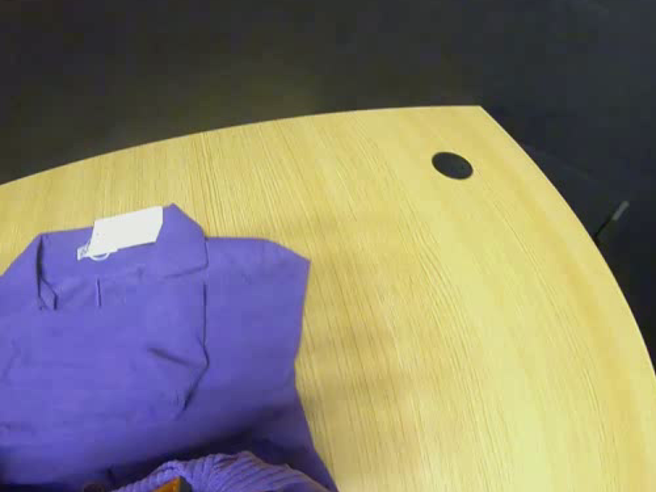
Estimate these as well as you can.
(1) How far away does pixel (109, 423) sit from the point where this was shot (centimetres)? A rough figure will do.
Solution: ~27 centimetres
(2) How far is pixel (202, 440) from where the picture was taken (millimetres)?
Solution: ~279 millimetres
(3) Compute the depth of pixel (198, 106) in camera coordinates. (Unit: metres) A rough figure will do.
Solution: ~0.50 metres
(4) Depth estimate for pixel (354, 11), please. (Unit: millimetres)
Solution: ~412 millimetres
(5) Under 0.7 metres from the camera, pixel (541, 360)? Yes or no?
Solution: yes
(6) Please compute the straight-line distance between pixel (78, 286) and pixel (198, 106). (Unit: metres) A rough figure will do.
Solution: ~0.30 metres
